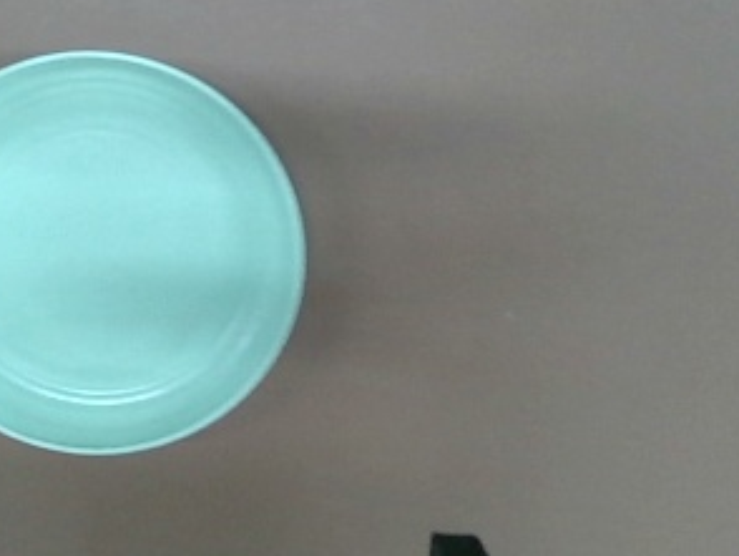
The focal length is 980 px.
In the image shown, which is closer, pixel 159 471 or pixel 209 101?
pixel 209 101

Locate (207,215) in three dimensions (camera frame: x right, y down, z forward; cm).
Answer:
(-7.9, -3.1, 47.0)

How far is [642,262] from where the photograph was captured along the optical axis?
51.9 cm

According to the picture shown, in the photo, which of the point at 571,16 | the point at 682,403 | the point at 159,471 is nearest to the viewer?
the point at 571,16

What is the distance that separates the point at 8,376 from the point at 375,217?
7.86 inches

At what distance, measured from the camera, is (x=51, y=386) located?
1.565ft

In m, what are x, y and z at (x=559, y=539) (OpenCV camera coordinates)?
(0.100, 0.140, 0.560)

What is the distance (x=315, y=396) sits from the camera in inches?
20.20

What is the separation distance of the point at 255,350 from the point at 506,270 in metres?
0.134

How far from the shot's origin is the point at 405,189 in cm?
48.8

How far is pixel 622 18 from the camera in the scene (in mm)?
480

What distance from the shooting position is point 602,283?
51.9 cm

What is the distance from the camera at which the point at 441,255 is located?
1.643ft

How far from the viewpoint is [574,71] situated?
0.484 meters

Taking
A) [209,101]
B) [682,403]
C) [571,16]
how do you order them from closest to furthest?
[209,101] → [571,16] → [682,403]

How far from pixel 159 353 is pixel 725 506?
1.040 feet

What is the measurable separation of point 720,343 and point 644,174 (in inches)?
3.98

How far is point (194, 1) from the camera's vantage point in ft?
1.456

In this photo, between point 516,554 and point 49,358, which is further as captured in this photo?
point 516,554

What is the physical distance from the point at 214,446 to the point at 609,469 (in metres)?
0.210

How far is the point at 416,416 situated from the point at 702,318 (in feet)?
0.508

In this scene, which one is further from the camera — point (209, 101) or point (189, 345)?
point (189, 345)

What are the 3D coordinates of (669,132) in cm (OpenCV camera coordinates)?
(14.5, -7.3, 50.1)
